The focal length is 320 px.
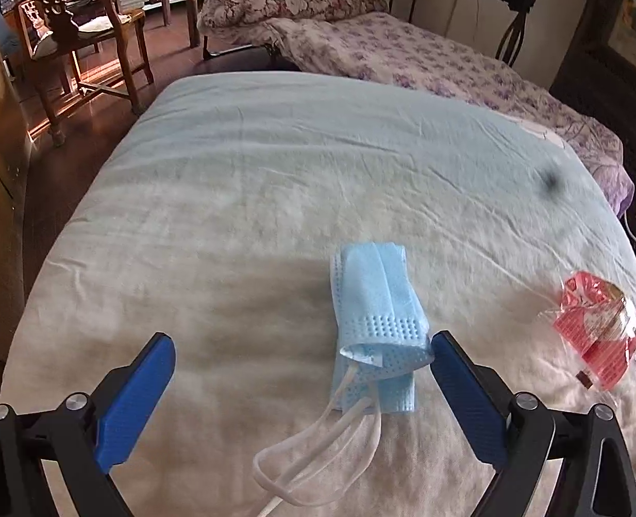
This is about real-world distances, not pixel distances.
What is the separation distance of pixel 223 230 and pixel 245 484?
122 mm

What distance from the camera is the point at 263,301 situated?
140 millimetres

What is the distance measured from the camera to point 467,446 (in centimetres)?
10.8

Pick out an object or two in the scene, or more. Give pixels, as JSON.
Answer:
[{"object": "carved wooden chair", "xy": [64, 18]}]

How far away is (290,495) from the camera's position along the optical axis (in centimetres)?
9.5

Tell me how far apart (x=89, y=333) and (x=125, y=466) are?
0.215 ft

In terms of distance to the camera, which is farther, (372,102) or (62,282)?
(372,102)

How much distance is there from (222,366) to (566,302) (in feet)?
0.629

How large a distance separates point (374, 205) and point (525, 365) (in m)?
0.123

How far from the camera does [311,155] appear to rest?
0.198 metres

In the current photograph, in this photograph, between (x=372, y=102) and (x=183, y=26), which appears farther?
(x=183, y=26)

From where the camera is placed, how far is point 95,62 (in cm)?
143.1

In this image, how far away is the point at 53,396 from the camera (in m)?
0.098

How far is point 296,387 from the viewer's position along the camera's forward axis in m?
0.120

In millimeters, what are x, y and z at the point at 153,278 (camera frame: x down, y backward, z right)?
(10, -141, -80)

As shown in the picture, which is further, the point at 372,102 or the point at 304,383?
the point at 372,102

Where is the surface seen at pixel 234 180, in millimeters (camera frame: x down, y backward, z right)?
(-47, -181, -50)

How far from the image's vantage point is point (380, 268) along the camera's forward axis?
0.417ft
